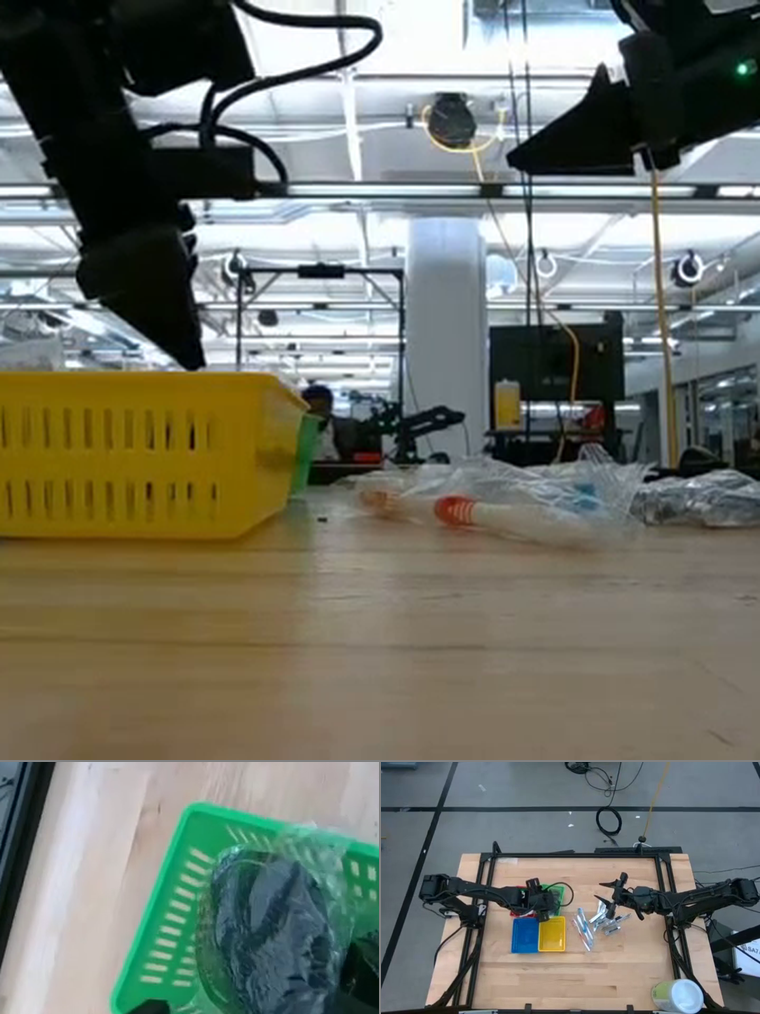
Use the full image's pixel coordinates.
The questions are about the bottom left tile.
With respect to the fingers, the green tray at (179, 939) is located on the left.
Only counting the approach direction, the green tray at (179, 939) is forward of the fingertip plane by 9.1 centimeters.
